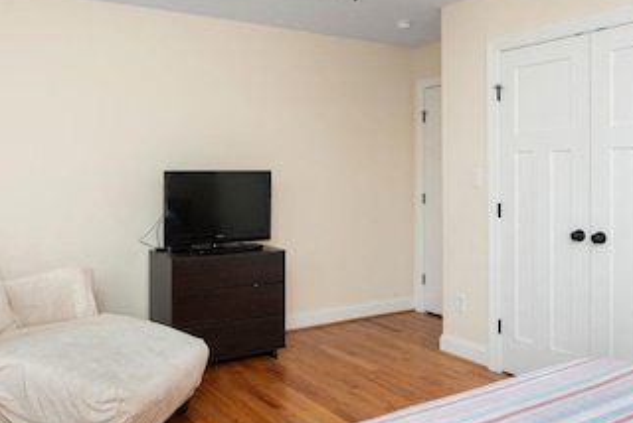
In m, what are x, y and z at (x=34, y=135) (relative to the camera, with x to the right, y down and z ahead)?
(-1.78, -0.49, 3.59)

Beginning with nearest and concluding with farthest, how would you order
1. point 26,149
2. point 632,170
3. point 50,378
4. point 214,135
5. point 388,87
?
point 50,378
point 632,170
point 26,149
point 214,135
point 388,87

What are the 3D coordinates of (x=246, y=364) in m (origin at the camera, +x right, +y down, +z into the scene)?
(-0.48, 1.02, 3.95)

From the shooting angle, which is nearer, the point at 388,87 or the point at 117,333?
the point at 117,333

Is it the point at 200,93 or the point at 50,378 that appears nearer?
the point at 50,378

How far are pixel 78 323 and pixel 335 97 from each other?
2.71 metres

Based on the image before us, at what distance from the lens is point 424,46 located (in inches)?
202

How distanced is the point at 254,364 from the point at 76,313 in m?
1.22

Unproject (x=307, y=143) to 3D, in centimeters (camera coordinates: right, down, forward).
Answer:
(-8, -57, 470)

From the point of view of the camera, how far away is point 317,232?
15.7 ft

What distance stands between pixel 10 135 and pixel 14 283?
947 millimetres

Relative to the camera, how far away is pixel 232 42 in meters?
4.27

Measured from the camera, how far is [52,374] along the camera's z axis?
2.45 m

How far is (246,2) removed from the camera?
12.4 ft

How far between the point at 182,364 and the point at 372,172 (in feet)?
9.17

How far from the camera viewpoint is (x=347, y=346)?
4291 millimetres

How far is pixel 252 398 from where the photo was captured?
3358 mm

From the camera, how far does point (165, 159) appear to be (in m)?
4.08

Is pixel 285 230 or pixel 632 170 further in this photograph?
pixel 285 230

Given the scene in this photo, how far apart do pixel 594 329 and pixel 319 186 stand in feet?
7.64

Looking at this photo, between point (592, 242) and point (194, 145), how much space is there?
2695 millimetres

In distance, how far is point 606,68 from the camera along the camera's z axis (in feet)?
10.00

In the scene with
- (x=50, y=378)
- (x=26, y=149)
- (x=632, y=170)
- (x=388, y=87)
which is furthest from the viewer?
(x=388, y=87)
